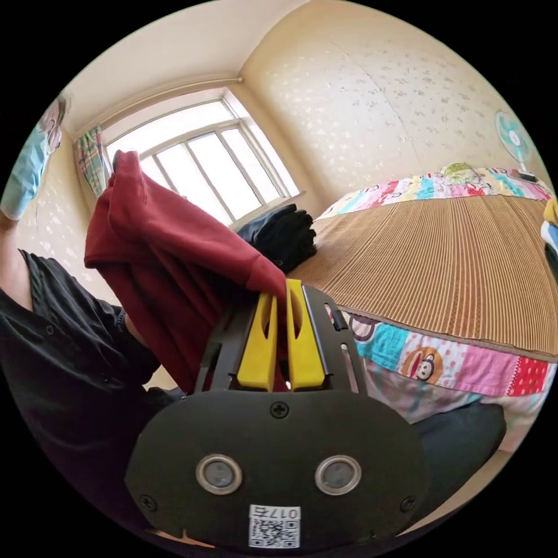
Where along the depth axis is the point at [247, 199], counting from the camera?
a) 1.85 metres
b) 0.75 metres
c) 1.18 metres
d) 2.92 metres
a) 1.85 metres
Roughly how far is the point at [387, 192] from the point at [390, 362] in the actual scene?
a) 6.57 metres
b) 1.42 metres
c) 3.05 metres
b) 1.42 metres
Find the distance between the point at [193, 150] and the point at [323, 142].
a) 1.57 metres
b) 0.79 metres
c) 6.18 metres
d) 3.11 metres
a) 1.57 metres
